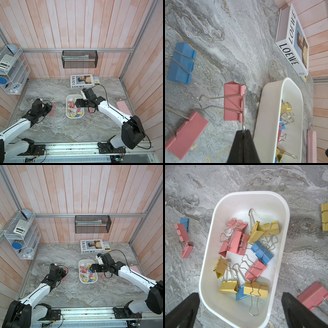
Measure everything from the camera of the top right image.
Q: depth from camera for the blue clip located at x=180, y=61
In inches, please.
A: ~5.0 in.
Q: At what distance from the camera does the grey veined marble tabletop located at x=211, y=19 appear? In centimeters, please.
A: ~18.2 cm.
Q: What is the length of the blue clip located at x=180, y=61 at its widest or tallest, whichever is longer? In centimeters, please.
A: ~5.0 cm.
